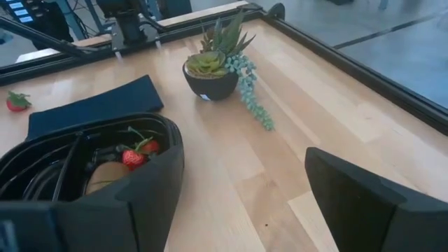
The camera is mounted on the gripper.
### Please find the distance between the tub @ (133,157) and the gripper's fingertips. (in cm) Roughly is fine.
23

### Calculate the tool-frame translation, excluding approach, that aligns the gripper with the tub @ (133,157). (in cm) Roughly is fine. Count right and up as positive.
(-13, -9)

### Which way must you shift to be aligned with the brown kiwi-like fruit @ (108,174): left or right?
left

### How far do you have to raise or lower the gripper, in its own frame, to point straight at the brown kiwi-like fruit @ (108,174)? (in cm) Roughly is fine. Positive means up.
-9

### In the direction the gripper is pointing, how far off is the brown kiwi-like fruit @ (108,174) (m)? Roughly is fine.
0.13

